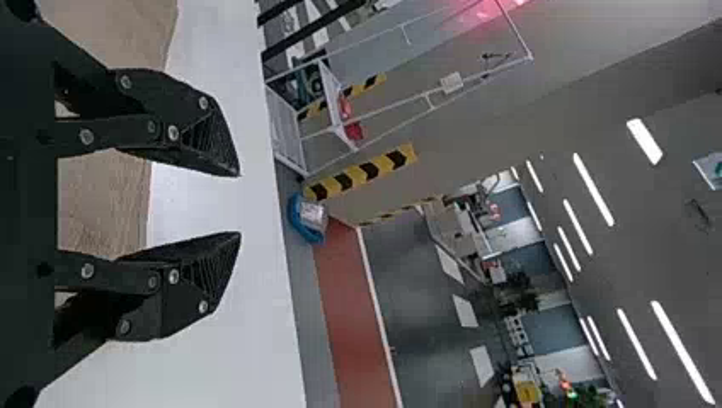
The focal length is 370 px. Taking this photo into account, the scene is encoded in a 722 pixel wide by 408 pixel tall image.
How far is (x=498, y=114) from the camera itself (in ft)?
6.989

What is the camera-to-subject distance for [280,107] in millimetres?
2517

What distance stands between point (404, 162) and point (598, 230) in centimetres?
570.4

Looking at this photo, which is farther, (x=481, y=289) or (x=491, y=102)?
(x=481, y=289)

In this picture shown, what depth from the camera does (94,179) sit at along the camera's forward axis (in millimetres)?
294

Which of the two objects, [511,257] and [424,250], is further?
[511,257]

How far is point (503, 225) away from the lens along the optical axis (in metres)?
12.854

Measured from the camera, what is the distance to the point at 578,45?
203.8 cm

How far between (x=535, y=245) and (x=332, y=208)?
487.69 inches

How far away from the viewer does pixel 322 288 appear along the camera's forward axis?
235.4 cm

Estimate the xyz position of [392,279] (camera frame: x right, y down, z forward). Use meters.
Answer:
(0.264, 0.787, 3.763)

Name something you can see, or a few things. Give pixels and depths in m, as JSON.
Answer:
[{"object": "towel", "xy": [106, 204], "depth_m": 0.293}]

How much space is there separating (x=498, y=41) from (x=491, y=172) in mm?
922

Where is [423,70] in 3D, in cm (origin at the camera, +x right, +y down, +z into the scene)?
(37.5, -87.7, 244.9)

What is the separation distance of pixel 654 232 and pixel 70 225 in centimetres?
533.5

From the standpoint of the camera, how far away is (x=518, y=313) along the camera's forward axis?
1339.8 cm

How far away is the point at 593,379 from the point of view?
39.206 feet

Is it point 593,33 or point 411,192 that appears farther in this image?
point 411,192
